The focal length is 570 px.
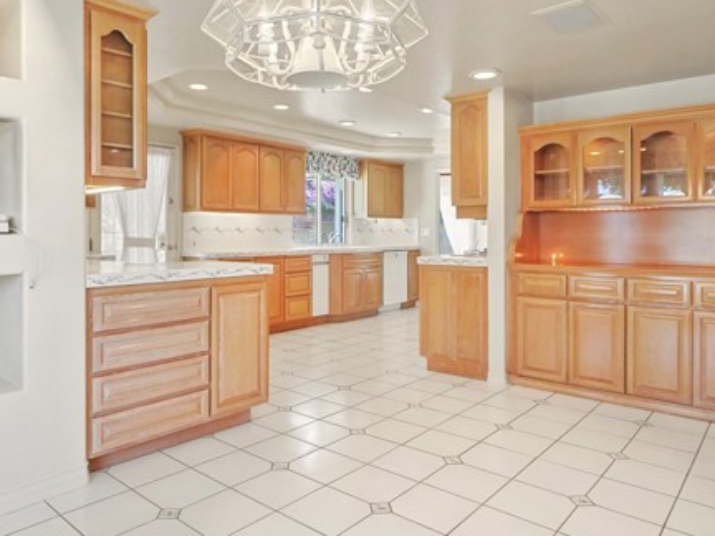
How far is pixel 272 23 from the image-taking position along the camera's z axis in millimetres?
1640

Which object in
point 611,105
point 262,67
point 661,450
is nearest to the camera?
point 262,67

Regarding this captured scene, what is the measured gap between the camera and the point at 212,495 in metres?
2.50

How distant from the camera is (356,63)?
75.3 inches

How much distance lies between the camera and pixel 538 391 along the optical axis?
428 cm

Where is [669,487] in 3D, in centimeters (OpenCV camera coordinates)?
(143, 101, 268)

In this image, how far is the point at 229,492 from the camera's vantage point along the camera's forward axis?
253cm

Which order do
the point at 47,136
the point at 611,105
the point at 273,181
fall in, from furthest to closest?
the point at 273,181 → the point at 611,105 → the point at 47,136

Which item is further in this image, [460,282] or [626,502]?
[460,282]

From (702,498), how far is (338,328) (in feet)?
15.4

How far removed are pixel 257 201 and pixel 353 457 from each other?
167 inches

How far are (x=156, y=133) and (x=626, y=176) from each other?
4.46 meters

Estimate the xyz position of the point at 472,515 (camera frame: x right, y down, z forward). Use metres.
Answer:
(0.47, 1.02, 2.37)

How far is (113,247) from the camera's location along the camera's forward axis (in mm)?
5578

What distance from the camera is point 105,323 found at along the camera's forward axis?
2.66m

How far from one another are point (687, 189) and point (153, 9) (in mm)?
3530

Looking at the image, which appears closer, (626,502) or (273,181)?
(626,502)

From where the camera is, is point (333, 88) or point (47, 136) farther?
point (47, 136)

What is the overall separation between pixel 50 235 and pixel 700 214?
13.6 ft

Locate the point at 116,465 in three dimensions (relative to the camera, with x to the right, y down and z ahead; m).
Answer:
(-1.22, 1.00, 2.81)

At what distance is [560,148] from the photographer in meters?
4.44

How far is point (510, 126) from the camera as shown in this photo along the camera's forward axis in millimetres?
4460

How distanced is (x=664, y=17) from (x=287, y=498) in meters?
3.07
